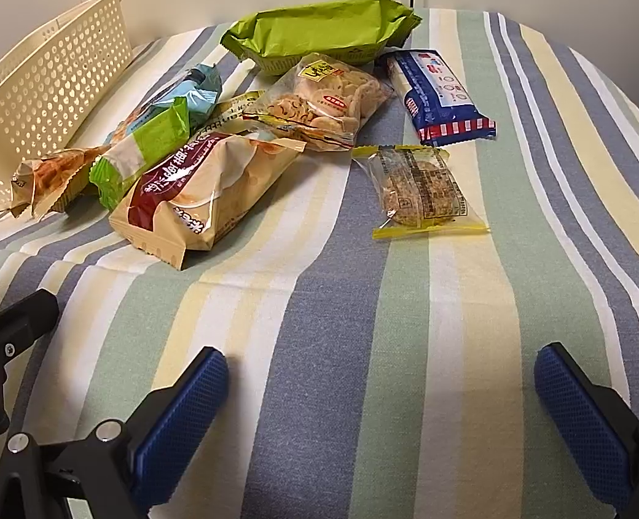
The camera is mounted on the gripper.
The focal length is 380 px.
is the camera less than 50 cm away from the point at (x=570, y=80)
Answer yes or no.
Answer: yes
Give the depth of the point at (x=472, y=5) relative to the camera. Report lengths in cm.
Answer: Around 34.4 cm.
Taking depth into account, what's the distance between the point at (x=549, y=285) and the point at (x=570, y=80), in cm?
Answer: Best guess: 27.2 cm.
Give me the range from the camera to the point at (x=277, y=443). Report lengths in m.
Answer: Depth: 0.104 m.
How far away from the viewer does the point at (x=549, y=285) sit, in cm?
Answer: It's roughly 12.5 cm from the lens.
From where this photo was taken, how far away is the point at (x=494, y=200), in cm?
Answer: It's 19.4 cm away.
